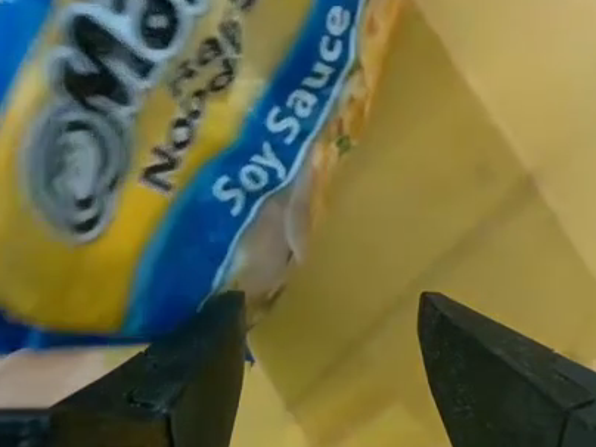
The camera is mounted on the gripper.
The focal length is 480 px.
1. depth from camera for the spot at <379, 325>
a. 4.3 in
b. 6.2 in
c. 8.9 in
b
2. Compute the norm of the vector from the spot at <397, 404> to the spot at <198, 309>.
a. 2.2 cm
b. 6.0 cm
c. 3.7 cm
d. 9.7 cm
d
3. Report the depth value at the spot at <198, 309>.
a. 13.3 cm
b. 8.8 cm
b
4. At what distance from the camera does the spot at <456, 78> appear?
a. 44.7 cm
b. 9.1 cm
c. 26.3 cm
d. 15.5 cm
d
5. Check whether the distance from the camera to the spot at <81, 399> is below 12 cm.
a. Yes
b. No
a
